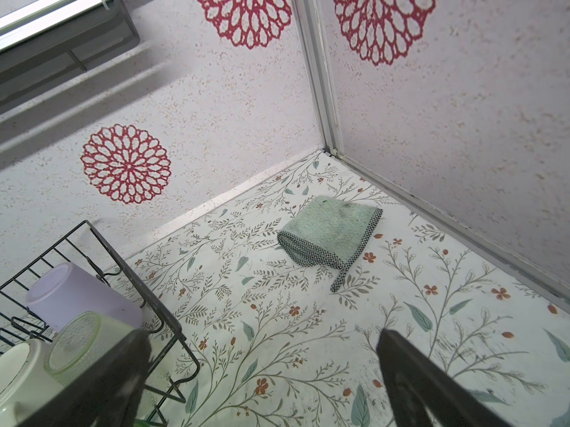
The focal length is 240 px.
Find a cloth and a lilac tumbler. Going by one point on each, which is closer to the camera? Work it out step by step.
Cloth: pixel (325, 237), depth ≈ 37.3 cm
Lilac tumbler: pixel (66, 292), depth ≈ 29.5 cm
Depths: 29.5 < 37.3
Closer: lilac tumbler
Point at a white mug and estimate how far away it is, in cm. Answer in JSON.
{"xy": [14, 387], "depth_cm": 26.9}
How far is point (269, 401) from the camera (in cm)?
26.2
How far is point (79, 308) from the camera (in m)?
0.305
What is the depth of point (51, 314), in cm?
29.0
